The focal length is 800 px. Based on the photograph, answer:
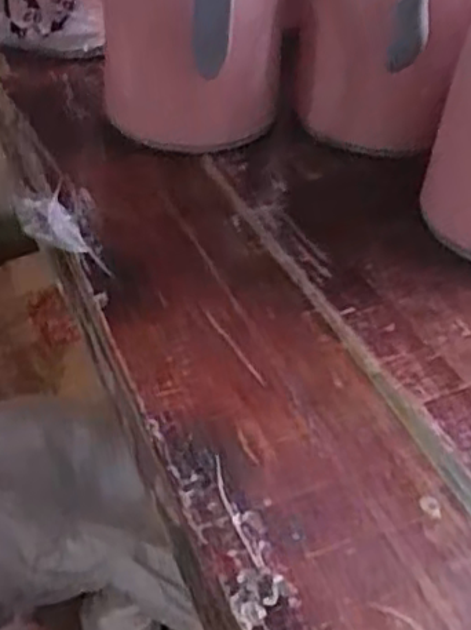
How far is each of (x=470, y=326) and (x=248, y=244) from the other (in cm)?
14.2

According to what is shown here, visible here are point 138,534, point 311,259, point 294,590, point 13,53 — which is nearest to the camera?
point 294,590

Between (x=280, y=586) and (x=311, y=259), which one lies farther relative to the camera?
(x=311, y=259)

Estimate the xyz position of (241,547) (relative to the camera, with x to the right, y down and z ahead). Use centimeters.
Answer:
(0.2, 10.2, 36.7)

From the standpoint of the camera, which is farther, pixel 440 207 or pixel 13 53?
pixel 13 53

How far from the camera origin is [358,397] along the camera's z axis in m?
0.439

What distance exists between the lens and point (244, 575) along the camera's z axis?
1.176ft

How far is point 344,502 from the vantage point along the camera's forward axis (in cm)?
38.9

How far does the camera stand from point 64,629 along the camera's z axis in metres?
0.825

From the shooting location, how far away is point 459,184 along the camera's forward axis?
20.61 inches

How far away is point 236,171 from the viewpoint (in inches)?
23.35

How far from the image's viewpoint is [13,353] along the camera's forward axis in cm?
122.5

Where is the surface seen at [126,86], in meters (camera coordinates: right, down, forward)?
(-0.097, -0.203, 0.693)

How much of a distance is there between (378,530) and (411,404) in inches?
3.18

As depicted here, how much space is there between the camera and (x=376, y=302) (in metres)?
0.487

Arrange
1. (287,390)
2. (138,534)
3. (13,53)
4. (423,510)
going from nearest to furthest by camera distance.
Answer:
(423,510)
(287,390)
(13,53)
(138,534)

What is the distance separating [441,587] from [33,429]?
2.021 ft

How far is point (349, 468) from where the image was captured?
40.5 centimetres

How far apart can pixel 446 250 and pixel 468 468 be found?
176 mm

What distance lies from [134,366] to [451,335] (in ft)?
0.594

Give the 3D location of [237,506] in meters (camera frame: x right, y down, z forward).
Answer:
(0.000, 0.087, 0.380)

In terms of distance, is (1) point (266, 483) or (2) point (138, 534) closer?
(1) point (266, 483)

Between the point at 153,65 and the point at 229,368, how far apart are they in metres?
0.333
